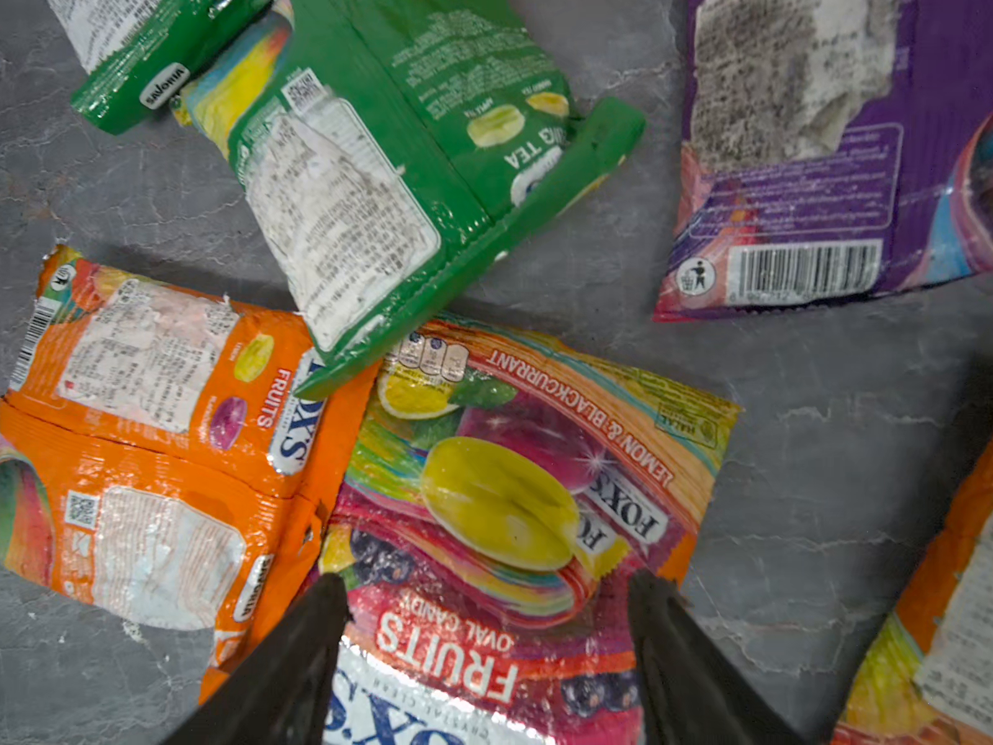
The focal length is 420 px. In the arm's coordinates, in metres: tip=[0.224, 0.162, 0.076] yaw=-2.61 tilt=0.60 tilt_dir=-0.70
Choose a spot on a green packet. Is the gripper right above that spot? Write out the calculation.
Green packet: at (390, 120)
Going straight down, the gripper lands at: (503, 546)
Offset right in the image ≈ -0.033 m
Offset up in the image ≈ 0.125 m
Image right, in the arm's axes = (cos(yaw), sin(yaw)) = (cos(-2.61), sin(-2.61)) = (-0.862, -0.507)
Image up, in the arm's axes = (-sin(yaw), cos(yaw)) = (0.507, -0.862)
Move = offset right × image right + offset up × image up = -0.033 × (-0.862, -0.507) + 0.125 × (0.507, -0.862) = (0.092, -0.091) m
New position = tip + move = (0.224, 0.162) + (0.092, -0.091) = (0.316, 0.071) m
Length of the move = √(0.092² + (-0.091)²) = 0.129 m
Lined up (within 0.02 m)? 0.129 ≥ 0.02, so no
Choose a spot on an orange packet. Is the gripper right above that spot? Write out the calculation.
Orange packet: at (166, 477)
Going straight down, the gripper lands at: (503, 546)
Offset right in the image ≈ -0.120 m
Offset up in the image ≈ 0.016 m
Image right, in the arm's axes = (cos(yaw), sin(yaw)) = (cos(-2.61), sin(-2.61)) = (-0.862, -0.507)
Image up, in the arm's axes = (-sin(yaw), cos(yaw)) = (0.507, -0.862)
Move = offset right × image right + offset up × image up = -0.120 × (-0.862, -0.507) + 0.016 × (0.507, -0.862) = (0.112, 0.047) m
New position = tip + move = (0.224, 0.162) + (0.112, 0.047) = (0.336, 0.209) m
Length of the move = √(0.112² + 0.047²) = 0.121 m
Lined up (within 0.02 m)? 0.121 ≥ 0.02, so no
